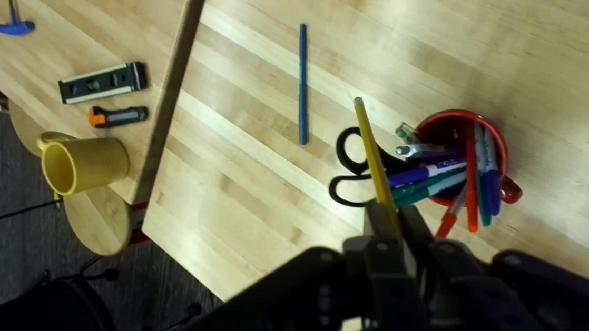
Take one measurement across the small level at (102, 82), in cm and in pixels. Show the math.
True size ~ 4.3 cm
Edge pixels: (100, 71), (105, 97)
Size in pixels = sqrt((105 - 100)**2 + (97 - 71)**2) = 26 px
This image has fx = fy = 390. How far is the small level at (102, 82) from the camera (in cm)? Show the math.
Depth = focal length * true size / size in pixels = 390 * 4.3 / 26 = 64.5 cm
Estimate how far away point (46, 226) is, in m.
2.495
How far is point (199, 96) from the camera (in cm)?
58.0
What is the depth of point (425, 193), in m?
0.360
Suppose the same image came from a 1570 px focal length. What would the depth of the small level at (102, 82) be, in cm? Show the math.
Depth = focal length * true size / size in pixels = 1570 * 4.3 / 26 = 259.7 cm
